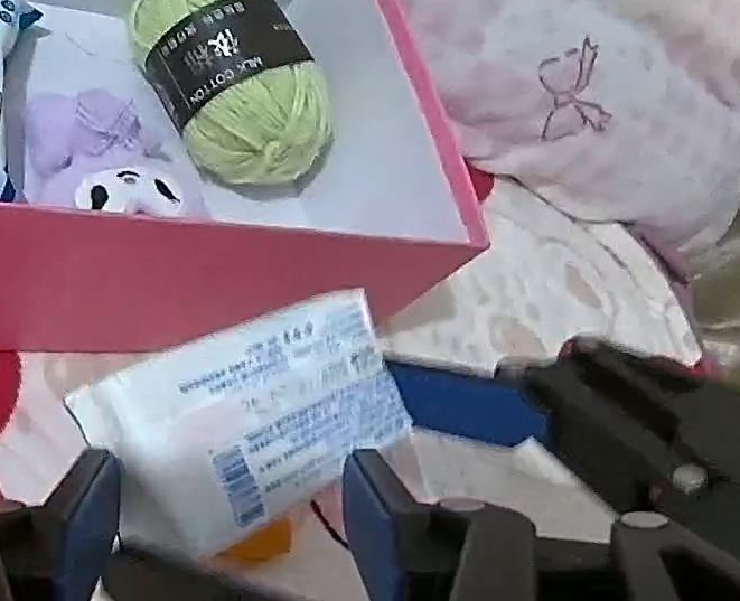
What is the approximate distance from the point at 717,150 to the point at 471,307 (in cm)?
26.9

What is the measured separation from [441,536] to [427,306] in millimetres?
365

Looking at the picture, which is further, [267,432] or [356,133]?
[356,133]

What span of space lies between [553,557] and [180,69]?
33.2 centimetres

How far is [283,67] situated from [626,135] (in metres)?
0.290

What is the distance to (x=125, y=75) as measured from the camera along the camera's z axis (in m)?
0.413

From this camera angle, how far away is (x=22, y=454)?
0.297m

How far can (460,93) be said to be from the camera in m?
0.524

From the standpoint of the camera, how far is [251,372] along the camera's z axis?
170mm

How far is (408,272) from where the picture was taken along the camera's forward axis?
34.9 cm

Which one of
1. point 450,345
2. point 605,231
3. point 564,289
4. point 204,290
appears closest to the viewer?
point 204,290

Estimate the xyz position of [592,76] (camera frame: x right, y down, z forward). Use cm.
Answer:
(15.4, -14.8, 53.7)

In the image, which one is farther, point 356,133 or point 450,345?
point 450,345

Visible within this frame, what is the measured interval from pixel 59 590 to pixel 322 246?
0.702 feet

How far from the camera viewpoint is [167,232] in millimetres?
258

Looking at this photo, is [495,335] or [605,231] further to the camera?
[605,231]

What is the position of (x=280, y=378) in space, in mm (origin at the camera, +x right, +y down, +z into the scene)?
(-19, 16, 175)

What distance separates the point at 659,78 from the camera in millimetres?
559

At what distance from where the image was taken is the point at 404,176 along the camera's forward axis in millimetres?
393

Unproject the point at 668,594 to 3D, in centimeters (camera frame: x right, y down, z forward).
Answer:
(3.3, 3.1, 8.2)

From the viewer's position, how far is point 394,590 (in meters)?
0.108

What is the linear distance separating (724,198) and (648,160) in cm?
11.6

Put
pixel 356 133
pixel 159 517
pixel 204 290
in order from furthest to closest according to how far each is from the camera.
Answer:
1. pixel 356 133
2. pixel 204 290
3. pixel 159 517
